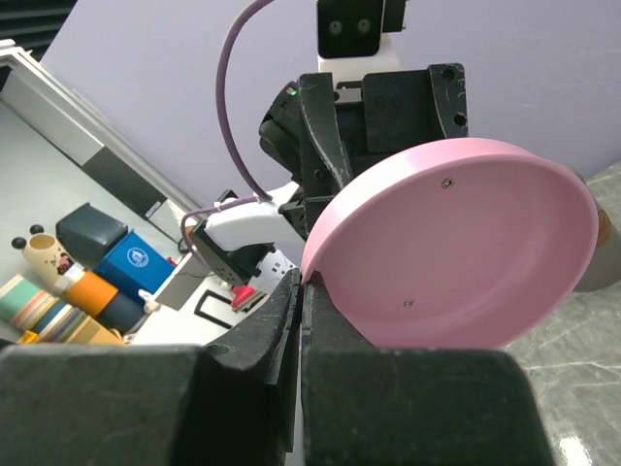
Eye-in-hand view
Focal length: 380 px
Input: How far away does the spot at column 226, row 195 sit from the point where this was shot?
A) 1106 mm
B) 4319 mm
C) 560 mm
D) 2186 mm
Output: C)
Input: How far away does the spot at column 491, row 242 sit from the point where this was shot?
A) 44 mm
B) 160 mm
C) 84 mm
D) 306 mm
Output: B)
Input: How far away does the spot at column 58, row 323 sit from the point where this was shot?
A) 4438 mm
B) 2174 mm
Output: B)
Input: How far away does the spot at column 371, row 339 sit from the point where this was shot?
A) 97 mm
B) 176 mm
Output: B)
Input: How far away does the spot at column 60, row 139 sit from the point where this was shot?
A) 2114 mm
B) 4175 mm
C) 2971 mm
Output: C)
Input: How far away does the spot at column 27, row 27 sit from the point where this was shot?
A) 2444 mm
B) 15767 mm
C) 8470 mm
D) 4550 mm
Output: A)
